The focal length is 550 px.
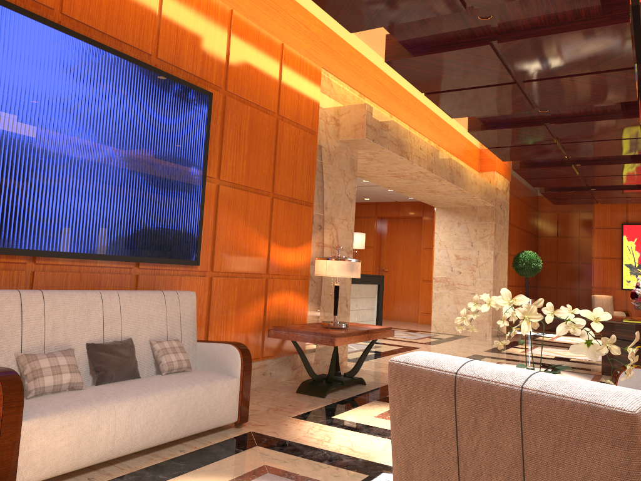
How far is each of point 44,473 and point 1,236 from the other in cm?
132

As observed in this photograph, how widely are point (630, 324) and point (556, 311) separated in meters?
5.16

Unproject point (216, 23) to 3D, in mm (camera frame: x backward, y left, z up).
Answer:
(-4794, 901, 1683)

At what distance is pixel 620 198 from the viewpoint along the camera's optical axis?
13206 millimetres

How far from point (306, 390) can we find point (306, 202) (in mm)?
1988

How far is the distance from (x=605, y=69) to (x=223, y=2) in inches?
147

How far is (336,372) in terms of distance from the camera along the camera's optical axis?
18.5 feet

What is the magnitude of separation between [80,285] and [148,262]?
0.53 meters

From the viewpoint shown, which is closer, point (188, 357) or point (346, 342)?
point (188, 357)

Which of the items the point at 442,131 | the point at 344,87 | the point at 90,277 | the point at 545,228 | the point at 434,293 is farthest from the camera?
the point at 545,228

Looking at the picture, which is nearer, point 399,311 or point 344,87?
point 344,87

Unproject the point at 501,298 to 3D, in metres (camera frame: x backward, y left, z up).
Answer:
(-2.59, -0.85, -0.37)

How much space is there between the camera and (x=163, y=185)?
4.21 meters

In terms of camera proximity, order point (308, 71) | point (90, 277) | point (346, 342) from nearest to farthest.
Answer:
point (90, 277) < point (346, 342) < point (308, 71)

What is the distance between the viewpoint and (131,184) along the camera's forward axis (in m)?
3.95

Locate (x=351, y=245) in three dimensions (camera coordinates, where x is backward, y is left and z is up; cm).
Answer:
(-700, -39, -35)

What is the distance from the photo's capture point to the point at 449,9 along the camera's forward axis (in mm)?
4440

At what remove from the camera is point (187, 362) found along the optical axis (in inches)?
149

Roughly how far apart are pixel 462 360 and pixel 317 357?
529 centimetres

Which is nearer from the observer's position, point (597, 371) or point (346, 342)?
point (346, 342)

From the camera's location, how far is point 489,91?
20.7ft

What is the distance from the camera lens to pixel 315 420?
4.26m

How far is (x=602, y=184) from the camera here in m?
11.5
